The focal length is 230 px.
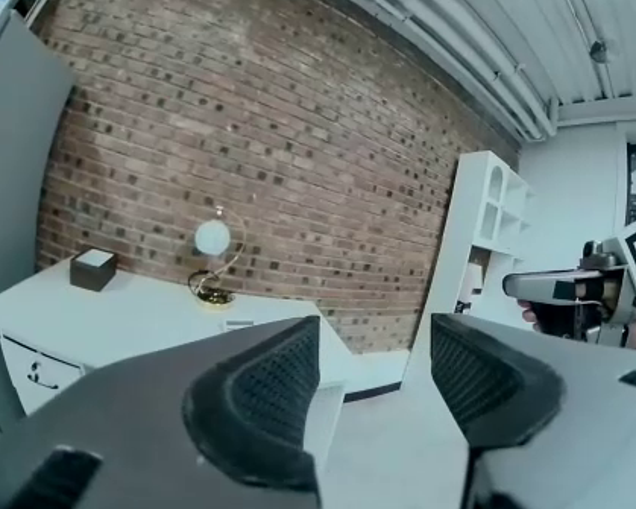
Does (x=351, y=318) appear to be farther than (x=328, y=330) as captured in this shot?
Yes

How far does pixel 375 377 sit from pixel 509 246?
145.6 centimetres

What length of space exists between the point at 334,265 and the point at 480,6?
205.1 centimetres

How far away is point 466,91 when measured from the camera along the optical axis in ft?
4.262

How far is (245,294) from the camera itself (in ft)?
3.880

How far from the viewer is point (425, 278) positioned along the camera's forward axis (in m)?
1.567

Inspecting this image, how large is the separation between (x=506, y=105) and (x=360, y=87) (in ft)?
4.683

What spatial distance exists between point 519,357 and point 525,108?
2440mm

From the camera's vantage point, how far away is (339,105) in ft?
3.495

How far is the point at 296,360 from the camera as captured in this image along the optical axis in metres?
0.097

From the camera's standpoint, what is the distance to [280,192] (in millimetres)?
1108

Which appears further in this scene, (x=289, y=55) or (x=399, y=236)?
(x=399, y=236)

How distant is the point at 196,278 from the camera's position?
1.083 m

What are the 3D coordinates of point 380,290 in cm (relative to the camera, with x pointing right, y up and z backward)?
(38.8, -24.3, -145.2)

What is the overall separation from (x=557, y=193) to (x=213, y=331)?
2724mm

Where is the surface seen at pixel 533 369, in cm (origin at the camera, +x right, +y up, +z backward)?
(5.3, -3.5, -4.3)

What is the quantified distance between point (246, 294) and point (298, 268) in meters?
0.287

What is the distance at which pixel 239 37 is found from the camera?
2.700ft

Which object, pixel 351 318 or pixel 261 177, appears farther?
pixel 351 318

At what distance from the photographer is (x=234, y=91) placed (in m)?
0.909

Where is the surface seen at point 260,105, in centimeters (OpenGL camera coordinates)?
(-30.8, 68.2, -96.3)
